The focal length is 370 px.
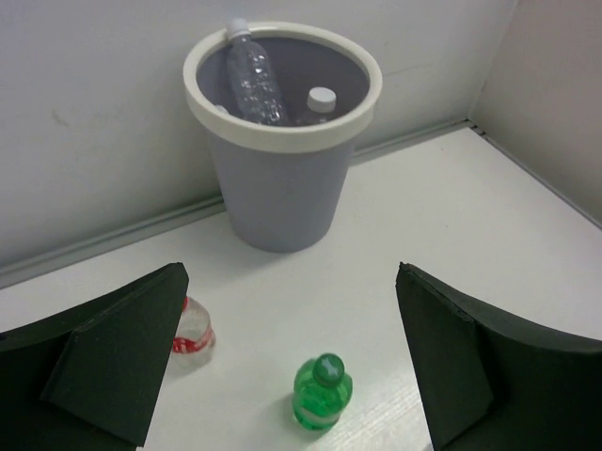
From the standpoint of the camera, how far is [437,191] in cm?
74.6

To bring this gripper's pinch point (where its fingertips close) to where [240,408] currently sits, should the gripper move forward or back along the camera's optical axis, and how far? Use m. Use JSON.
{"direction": "forward", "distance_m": 0.323}

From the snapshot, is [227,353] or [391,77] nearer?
[227,353]

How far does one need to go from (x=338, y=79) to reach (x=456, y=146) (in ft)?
1.396

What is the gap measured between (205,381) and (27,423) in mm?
464

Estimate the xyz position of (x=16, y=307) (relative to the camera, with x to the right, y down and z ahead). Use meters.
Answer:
(-0.428, 0.121, 0.541)

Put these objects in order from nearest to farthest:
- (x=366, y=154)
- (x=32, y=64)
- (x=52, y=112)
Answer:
1. (x=32, y=64)
2. (x=52, y=112)
3. (x=366, y=154)

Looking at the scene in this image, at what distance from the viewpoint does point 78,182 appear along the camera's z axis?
57.9cm

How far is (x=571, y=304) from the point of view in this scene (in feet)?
1.956

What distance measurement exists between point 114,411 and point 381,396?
461 millimetres

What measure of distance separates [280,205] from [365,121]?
0.163 m

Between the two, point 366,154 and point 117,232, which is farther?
point 366,154

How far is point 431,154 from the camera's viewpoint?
0.820 meters

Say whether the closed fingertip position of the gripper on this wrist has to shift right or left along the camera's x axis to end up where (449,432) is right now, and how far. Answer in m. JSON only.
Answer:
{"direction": "right", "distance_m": 0.045}

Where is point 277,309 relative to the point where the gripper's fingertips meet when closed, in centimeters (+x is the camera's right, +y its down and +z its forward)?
(-3.5, 10.9, 41.3)

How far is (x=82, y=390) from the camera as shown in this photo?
82 mm

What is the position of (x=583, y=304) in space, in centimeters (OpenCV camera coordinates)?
(45.7, 12.9, 59.7)

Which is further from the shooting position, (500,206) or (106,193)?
(500,206)

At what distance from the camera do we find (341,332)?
54.6 centimetres

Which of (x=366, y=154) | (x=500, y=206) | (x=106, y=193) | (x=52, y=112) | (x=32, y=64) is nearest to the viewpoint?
(x=32, y=64)

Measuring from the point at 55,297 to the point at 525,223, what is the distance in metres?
0.827

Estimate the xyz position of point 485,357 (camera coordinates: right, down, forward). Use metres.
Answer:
(0.038, 0.028, 0.076)

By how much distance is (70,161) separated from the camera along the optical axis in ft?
1.806

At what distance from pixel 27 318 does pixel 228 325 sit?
29.2 centimetres

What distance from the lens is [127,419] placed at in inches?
3.99

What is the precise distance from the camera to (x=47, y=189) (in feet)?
1.845

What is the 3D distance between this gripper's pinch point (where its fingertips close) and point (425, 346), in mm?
59
